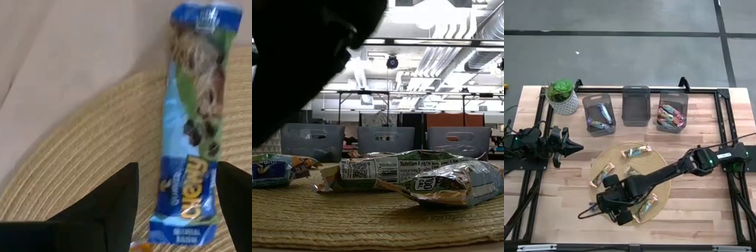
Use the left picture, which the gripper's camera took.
fingertips to the blue bar at x=195, y=137 along approach axis (inches):
0.9
the blue bar at x=195, y=137 left/right from fingers (inches):
right 0.5
